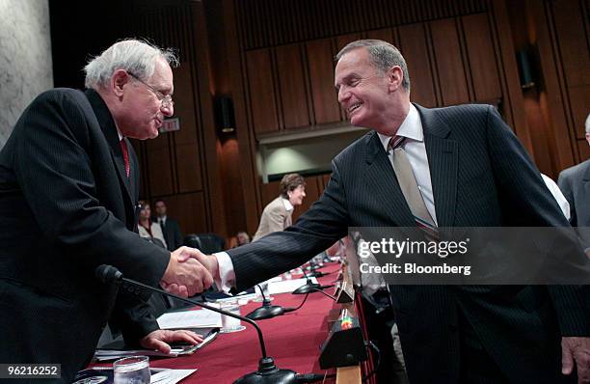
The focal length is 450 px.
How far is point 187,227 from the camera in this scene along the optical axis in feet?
26.3

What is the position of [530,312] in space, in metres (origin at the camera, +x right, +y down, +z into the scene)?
(0.64, 0.33, 1.23)

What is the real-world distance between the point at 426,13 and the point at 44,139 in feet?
26.0

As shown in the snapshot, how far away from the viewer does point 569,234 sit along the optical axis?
3.87ft

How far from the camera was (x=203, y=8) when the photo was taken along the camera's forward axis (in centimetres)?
846

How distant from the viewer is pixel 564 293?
1.19 meters

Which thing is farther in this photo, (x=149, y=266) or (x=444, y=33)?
(x=444, y=33)

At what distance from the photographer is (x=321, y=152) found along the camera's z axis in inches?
331

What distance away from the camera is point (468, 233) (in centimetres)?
126

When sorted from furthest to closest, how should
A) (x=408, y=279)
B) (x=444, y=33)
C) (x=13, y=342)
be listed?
(x=444, y=33), (x=408, y=279), (x=13, y=342)

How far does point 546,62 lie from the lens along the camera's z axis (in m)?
7.38

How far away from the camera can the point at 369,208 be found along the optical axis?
1394 mm

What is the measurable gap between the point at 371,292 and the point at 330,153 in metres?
5.84

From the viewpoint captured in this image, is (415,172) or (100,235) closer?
(100,235)

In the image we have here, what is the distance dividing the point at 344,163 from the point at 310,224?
251 millimetres

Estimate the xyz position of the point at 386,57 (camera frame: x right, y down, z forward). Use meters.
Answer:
(0.31, -0.45, 1.51)

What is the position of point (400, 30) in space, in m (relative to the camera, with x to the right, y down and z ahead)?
(1.84, -2.82, 7.88)

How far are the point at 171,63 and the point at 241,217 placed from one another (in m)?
6.71

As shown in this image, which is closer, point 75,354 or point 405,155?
point 75,354

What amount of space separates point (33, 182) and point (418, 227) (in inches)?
40.5

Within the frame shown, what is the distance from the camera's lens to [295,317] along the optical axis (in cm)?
165

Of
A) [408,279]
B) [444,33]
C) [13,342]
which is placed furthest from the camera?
[444,33]

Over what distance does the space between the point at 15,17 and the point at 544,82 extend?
7.46 m
